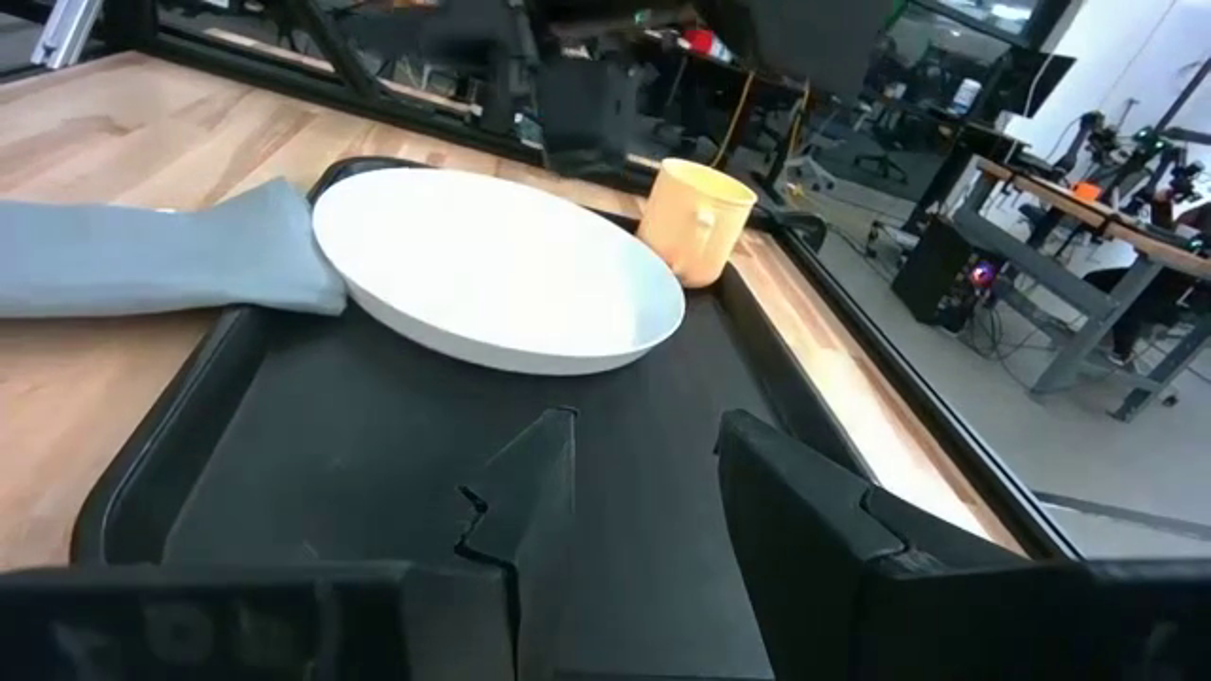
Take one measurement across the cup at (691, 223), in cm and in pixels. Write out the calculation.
Physical size ≈ 8.1 cm
Edges: (648, 202), (733, 244)
Size in pixels = sqrt((733 - 648)^2 + (244 - 202)^2) = 95 px
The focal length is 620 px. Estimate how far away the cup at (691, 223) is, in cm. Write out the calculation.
Depth = focal length * physical size / size in pixels = 620 * 8.1 / 95 = 52.9 cm
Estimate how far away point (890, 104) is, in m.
3.978
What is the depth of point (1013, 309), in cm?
327.4
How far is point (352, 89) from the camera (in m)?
0.667
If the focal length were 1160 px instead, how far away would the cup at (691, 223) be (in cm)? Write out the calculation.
Depth = focal length * physical size / size in pixels = 1160 * 8.1 / 95 = 98.9 cm
